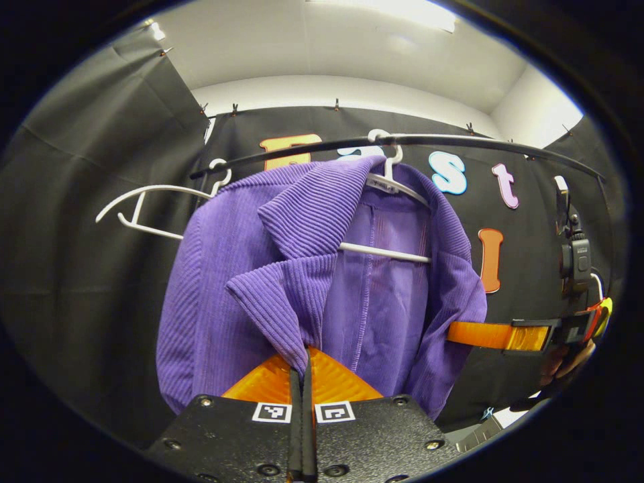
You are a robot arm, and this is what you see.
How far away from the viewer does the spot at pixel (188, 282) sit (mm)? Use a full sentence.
The distance from the camera to the spot at pixel (188, 282) is 115 mm.
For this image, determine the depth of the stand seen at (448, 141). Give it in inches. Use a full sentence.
From the lens, the stand seen at (448, 141) is about 8.8 in away.
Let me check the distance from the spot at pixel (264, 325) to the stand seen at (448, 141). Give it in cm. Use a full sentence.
The spot at pixel (264, 325) and the stand seen at (448, 141) are 31.1 cm apart.
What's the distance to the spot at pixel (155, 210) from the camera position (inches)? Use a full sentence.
The distance between the lens and the spot at pixel (155, 210) is 21.8 in.
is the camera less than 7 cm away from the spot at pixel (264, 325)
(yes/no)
No.
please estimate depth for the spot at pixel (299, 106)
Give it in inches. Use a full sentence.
Seen from the camera, the spot at pixel (299, 106) lies at a depth of 35.0 in.
